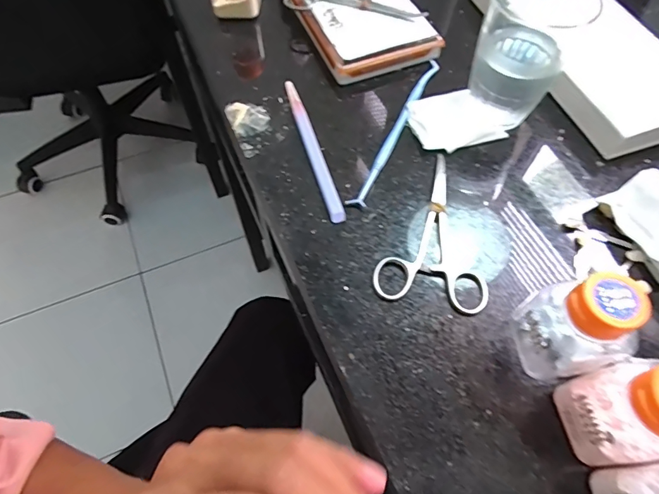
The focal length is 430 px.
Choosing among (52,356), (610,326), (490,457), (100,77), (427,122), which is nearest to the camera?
(610,326)

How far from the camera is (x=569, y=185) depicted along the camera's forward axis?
1.041ft

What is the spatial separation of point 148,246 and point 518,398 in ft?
3.692

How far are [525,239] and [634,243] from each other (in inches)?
2.75

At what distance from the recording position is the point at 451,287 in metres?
0.276

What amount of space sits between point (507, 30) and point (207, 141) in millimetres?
989

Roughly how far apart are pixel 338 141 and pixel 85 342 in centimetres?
115.3

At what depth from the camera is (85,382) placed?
4.077 feet

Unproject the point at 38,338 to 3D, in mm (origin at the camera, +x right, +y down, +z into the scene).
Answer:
(-763, 240, 1141)

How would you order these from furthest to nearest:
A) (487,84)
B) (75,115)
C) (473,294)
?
(75,115)
(487,84)
(473,294)

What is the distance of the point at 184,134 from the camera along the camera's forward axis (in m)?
1.221

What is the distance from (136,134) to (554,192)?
4.098 ft

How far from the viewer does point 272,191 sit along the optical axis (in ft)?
1.031

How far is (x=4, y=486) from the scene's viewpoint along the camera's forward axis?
26.6cm

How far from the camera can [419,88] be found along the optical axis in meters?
0.359

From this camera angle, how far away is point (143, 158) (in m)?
1.360

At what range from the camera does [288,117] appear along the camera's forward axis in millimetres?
348

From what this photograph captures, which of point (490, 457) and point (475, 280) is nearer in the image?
point (490, 457)

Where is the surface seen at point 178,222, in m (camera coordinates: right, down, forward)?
(-0.439, -0.072, 1.258)

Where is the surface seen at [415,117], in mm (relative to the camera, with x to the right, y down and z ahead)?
(68, -102, 343)

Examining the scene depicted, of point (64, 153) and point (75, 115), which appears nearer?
point (64, 153)

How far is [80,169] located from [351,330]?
131.8cm

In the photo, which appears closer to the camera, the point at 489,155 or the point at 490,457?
the point at 490,457
